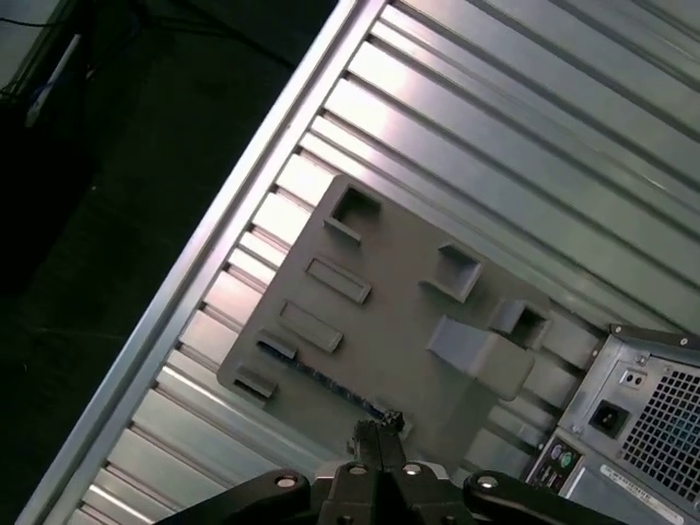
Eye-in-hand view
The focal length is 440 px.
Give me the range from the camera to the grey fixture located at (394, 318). 37 centimetres
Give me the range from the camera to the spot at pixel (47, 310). 115 centimetres
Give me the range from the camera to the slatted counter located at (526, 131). 38 centimetres
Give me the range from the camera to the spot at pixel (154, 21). 112 centimetres
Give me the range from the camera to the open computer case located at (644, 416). 31 centimetres
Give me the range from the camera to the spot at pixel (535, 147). 38 centimetres
